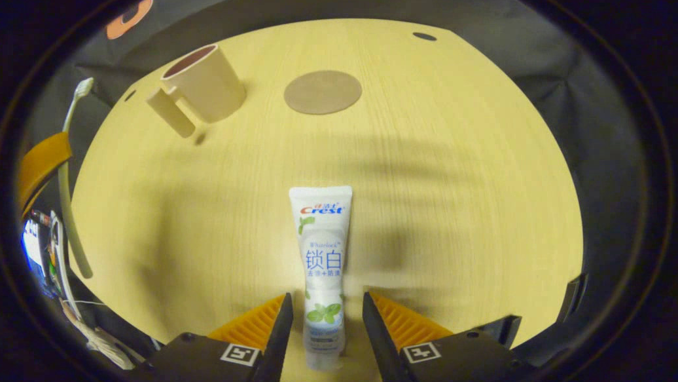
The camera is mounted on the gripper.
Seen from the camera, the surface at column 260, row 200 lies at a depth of 7.2 in.
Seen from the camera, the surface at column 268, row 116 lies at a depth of 8.5 in.
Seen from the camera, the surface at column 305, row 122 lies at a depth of 8.2 in.
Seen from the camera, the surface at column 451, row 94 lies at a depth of 8.5 in.
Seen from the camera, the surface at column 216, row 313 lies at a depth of 5.8 in.
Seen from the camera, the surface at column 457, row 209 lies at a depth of 6.7 in.
